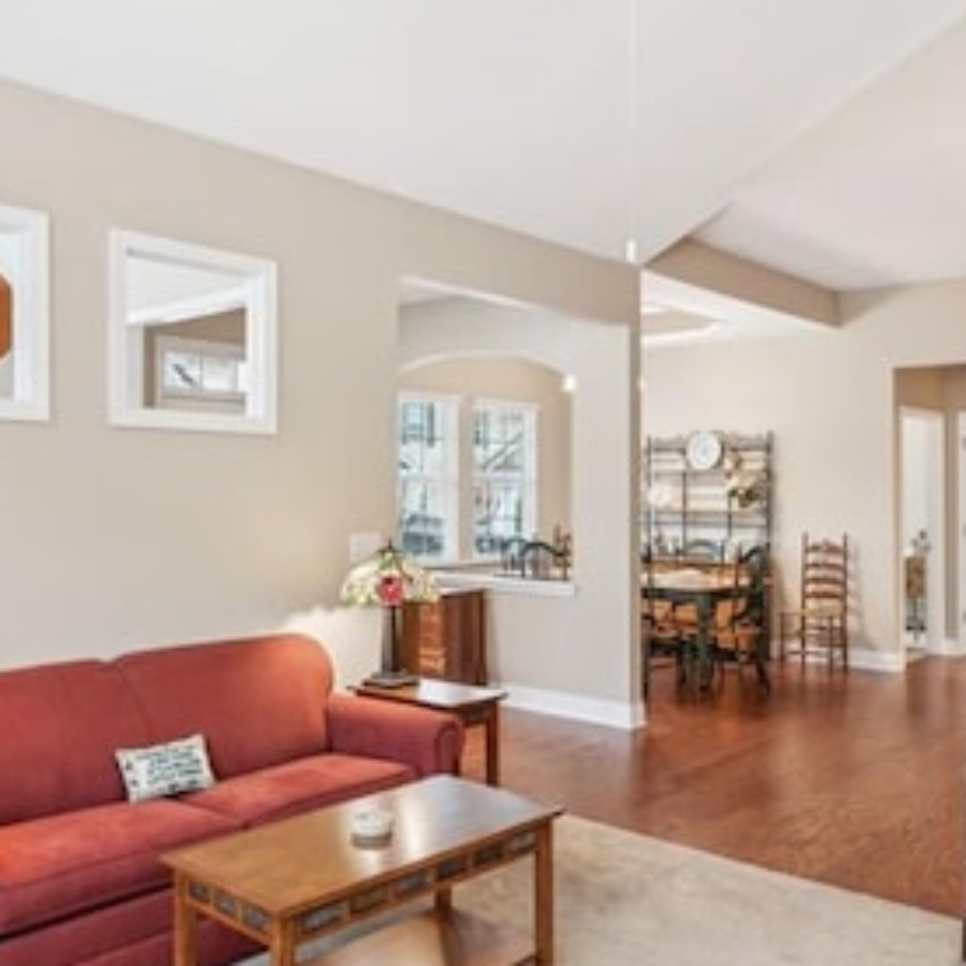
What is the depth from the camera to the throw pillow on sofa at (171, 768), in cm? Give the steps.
Opposite edges: (121, 779), (211, 760)
Real size across the view ≈ 30.1 cm
Apparent size = √((211 − 121)² + (779 − 760)²) = 92 px
Focal length ≈ 1050 px
Distance from the camera = focal length × real size / apparent size = 1050 × 30.1 / 92 = 343.5 cm
